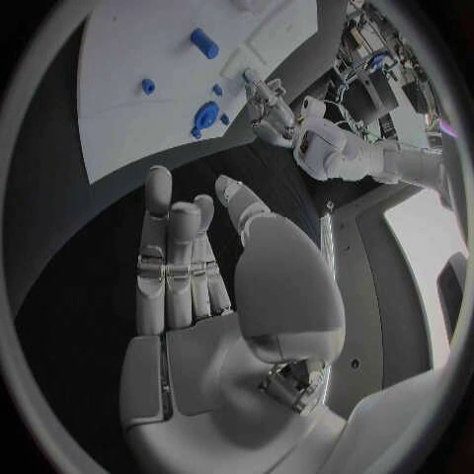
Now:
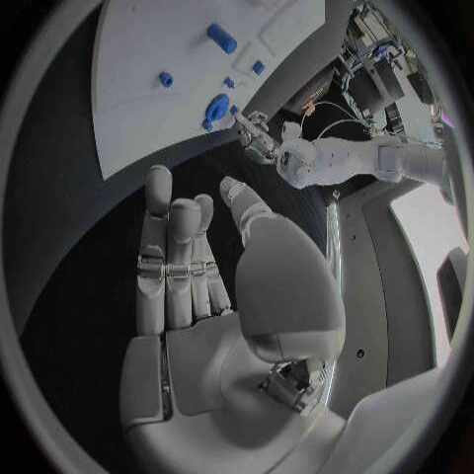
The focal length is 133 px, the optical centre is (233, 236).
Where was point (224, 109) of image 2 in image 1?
[214, 117]
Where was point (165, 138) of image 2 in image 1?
[152, 145]
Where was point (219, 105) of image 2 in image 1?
[208, 113]
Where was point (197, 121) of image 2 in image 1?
[185, 129]
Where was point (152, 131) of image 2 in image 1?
[138, 138]
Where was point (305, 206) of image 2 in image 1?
[299, 217]
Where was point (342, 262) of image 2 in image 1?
[336, 272]
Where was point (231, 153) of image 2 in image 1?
[225, 162]
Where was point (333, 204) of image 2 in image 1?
[327, 215]
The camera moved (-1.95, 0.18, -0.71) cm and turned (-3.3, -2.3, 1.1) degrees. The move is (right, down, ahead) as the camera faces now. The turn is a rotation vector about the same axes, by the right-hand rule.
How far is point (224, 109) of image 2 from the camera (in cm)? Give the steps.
Same point in image 1: (214, 117)
Lens distortion: too large to triangulate
Depth by eye ≈ 24.0 cm
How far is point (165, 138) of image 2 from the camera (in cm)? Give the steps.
Same point in image 1: (152, 145)
Lens distortion: too large to triangulate
Depth by eye ≈ 20.7 cm
